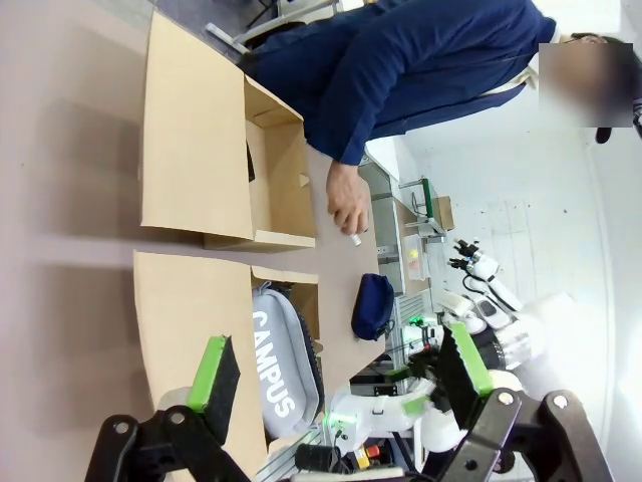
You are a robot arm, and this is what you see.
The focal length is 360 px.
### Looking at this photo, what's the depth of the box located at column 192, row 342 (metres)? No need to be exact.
~0.31 meters

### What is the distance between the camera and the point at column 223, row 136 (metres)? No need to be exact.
~0.41 meters

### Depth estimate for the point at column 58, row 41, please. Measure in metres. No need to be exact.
~0.28 meters

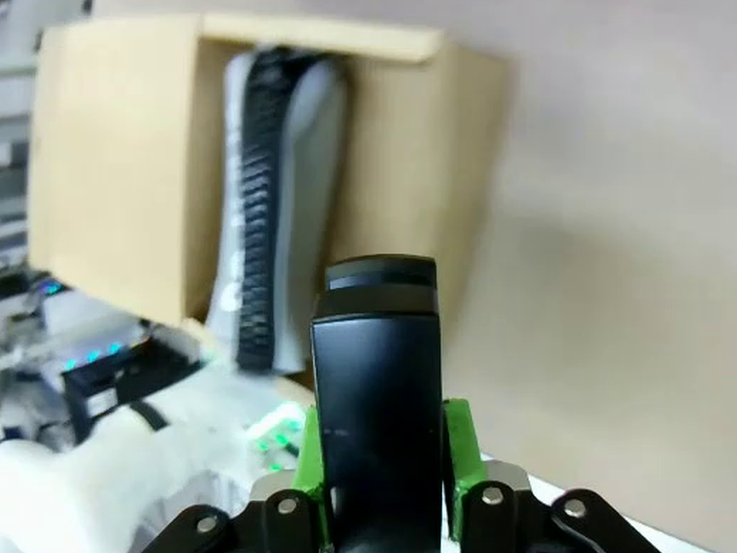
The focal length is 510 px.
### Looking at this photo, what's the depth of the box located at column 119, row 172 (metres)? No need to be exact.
~0.37 meters

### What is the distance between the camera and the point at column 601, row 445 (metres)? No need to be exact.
~0.31 meters

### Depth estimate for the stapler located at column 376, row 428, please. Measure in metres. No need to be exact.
~0.11 meters

